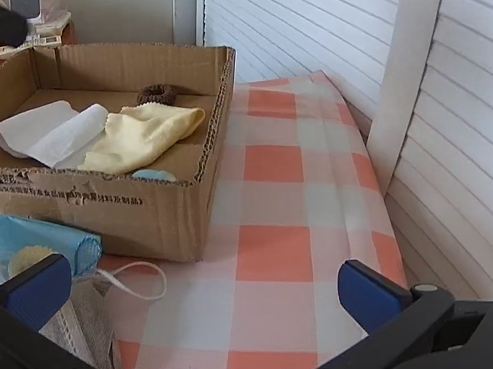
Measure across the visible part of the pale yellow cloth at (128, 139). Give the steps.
Physical size ≈ 11.6 cm
Opposite edges: (84, 159), (199, 108)
Apparent size = √((199 - 84)² + (159 - 108)²) = 126 px
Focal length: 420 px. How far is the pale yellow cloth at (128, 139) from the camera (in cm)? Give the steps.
Depth = focal length × physical size / apparent size = 420 × 11.6 / 126 = 38.7 cm
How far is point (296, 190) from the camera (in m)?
0.358
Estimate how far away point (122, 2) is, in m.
1.008
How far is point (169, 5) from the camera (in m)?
1.053
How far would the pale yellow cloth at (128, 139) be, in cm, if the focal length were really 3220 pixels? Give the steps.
Depth = focal length × physical size / apparent size = 3220 × 11.6 / 126 = 296.4 cm
